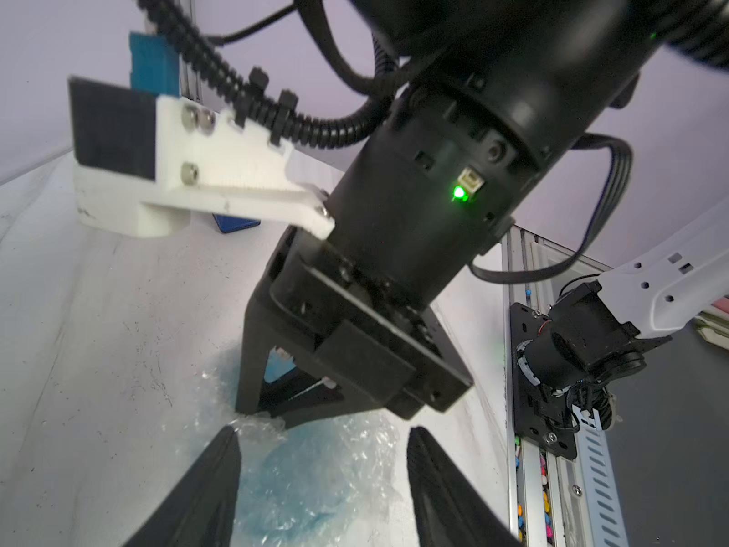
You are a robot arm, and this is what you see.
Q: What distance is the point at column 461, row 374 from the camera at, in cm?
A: 9.7
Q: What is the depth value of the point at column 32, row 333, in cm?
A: 26.9
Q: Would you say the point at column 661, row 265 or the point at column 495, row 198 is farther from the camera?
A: point at column 661, row 265
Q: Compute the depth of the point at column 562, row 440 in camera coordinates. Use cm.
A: 40.4
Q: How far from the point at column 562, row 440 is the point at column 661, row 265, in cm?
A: 21.9
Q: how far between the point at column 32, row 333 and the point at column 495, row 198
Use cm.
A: 41.5
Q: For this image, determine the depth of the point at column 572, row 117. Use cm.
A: 9.5
